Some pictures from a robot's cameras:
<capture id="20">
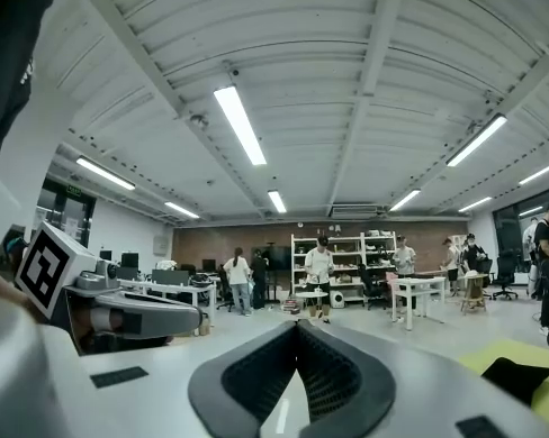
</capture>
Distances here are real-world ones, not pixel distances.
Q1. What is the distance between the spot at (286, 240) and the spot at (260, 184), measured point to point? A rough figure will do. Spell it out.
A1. one hundred ninety centimetres

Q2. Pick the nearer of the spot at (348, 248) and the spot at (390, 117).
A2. the spot at (390, 117)

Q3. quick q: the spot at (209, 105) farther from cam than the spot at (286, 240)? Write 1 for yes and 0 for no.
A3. 0

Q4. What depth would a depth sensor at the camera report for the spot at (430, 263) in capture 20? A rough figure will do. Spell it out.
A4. three hundred seventy-nine centimetres

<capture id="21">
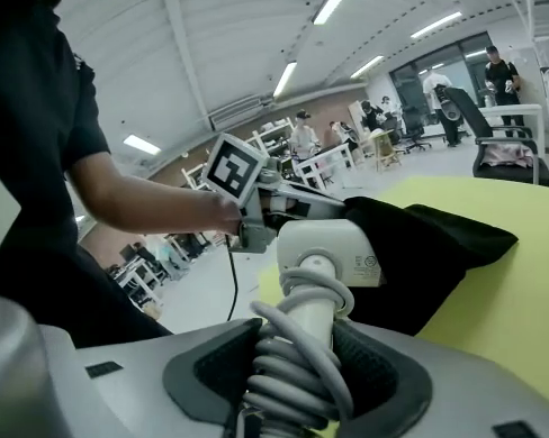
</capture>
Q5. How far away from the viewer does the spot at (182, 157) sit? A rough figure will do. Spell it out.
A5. four hundred seventeen centimetres

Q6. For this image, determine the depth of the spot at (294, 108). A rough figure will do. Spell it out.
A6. four hundred fifty-seven centimetres

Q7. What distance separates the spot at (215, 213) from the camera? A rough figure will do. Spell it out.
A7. twenty-six centimetres

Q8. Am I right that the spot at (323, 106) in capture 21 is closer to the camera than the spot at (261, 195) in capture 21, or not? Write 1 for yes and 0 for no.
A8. 0

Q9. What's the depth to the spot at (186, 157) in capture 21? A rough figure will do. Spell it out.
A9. four hundred nineteen centimetres

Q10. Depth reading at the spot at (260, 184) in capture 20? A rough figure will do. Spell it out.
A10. three hundred eighty centimetres

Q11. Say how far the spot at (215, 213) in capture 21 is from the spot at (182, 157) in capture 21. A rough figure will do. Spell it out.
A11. four hundred seventy-nine centimetres

